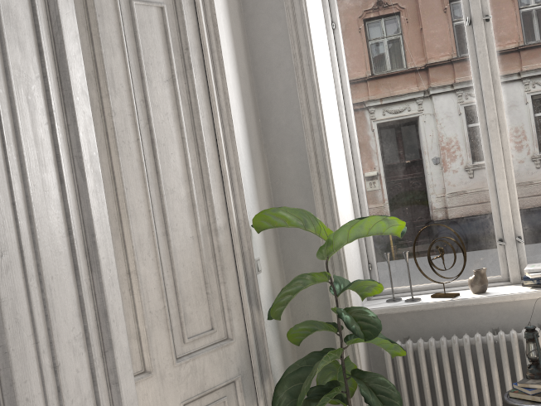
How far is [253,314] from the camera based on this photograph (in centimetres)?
351

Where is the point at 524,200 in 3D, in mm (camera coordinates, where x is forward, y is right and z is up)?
(4224, 1483, 12)

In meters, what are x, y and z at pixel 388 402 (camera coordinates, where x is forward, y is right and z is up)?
(3.46, 0.56, -0.94)

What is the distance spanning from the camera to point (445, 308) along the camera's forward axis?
4.16 meters

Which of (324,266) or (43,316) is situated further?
(324,266)

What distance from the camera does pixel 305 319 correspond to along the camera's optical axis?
13.5 feet

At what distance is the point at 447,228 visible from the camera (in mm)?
4123

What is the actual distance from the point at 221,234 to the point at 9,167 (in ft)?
5.05

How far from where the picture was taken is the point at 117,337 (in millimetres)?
2350

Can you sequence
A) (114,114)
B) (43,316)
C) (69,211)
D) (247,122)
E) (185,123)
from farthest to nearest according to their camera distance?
(247,122)
(185,123)
(114,114)
(69,211)
(43,316)

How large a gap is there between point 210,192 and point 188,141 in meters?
0.25

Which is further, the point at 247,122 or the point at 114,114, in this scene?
the point at 247,122

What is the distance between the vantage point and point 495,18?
13.8 feet

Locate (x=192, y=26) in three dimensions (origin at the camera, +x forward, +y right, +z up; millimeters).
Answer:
(3377, -355, 806)

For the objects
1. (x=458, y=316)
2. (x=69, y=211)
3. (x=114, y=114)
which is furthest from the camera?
(x=458, y=316)

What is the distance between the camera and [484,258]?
14.1 ft

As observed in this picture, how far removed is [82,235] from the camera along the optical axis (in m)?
2.28

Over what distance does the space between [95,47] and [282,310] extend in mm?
1461

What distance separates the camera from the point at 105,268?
234 centimetres

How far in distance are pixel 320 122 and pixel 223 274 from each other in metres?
1.10

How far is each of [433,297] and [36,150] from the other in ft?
9.00

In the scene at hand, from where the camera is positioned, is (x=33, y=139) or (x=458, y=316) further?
(x=458, y=316)

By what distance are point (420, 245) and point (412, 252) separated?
13cm
